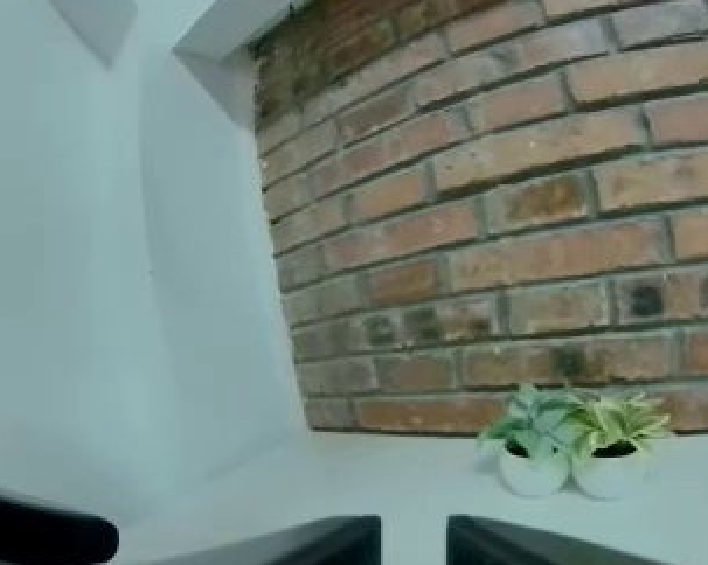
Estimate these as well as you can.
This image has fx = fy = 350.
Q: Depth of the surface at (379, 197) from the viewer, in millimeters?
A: About 468mm from the camera.
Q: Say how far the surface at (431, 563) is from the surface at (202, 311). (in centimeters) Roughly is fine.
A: About 43cm, straight-line.
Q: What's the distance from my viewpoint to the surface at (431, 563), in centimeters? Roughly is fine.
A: Estimated at 19cm.
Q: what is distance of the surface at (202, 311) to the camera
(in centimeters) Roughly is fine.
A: Depth: 50cm.
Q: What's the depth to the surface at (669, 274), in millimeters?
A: 264mm.
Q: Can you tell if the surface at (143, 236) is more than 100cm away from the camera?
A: no
